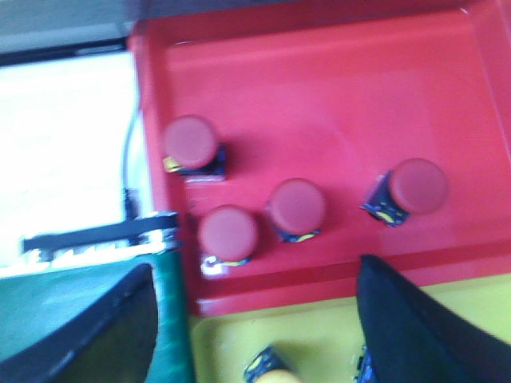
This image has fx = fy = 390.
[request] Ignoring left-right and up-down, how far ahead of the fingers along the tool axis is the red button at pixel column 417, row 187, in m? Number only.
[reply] 0.15
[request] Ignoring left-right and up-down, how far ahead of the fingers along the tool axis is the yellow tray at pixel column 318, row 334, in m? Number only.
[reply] 0.16
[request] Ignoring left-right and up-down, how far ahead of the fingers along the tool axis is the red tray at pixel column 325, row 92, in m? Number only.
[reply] 0.26
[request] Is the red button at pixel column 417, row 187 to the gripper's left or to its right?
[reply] right
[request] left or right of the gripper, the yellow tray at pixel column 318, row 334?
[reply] right
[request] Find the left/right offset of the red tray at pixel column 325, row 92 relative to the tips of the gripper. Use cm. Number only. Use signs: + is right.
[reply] 6
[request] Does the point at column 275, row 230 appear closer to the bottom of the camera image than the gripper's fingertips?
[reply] no
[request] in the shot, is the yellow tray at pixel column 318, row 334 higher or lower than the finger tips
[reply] lower
